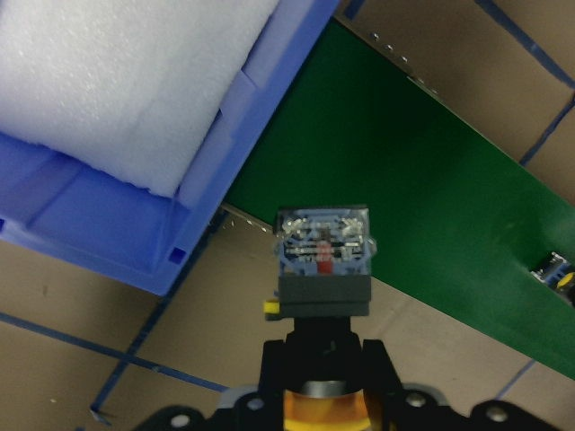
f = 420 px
Between pixel 53,74 and pixel 431,277, the nearer to the camera turns out to be pixel 53,74.
From the look of it, pixel 461,292 is 15.7in from the camera.
In terms of distance to the camera, between pixel 322,155 and pixel 544,92 the larger belongs to pixel 544,92.
The Euclidean distance from pixel 431,277 to pixel 544,92 measures 8.6in.
Pixel 270,14 appears at a camera distance of 12.0in.
